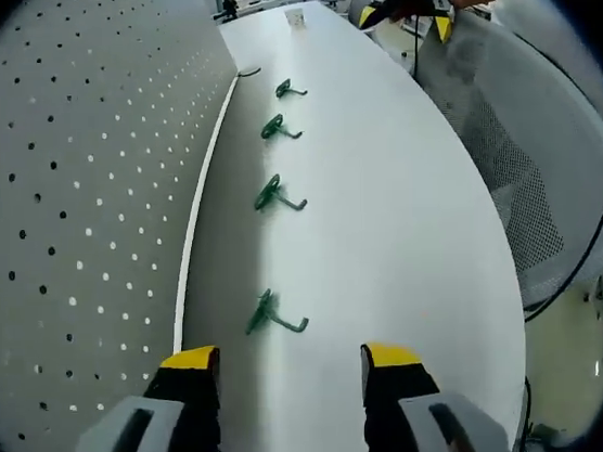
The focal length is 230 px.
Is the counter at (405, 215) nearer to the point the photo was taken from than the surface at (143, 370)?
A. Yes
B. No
B
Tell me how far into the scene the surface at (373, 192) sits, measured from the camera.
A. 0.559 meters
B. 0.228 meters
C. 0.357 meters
B
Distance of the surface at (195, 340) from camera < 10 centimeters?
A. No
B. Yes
A
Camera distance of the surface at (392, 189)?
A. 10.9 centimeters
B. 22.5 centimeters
B
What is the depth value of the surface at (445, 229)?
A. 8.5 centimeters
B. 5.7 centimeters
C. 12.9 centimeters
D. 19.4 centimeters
D
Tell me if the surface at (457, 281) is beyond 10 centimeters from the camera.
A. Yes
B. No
A
